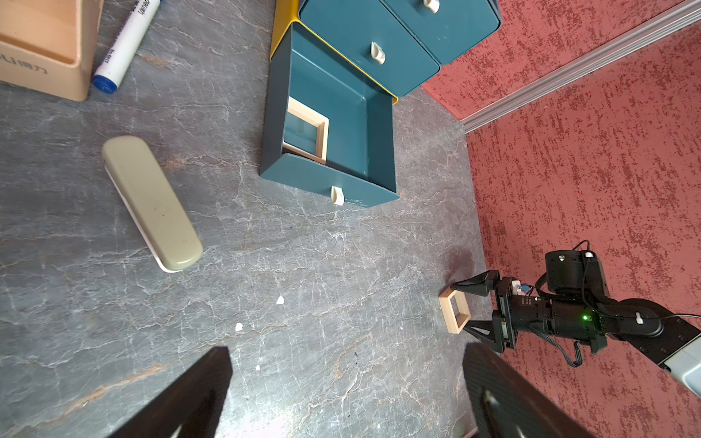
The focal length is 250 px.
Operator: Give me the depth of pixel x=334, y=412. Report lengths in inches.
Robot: about 11.5 in
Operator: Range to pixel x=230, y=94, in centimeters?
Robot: about 29.0 cm
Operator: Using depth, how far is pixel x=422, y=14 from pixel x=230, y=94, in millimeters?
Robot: about 234 mm
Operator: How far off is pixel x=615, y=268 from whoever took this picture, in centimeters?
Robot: about 53.4 cm
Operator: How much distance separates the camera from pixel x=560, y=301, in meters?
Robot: about 0.396 m
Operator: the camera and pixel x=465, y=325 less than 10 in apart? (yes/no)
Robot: no
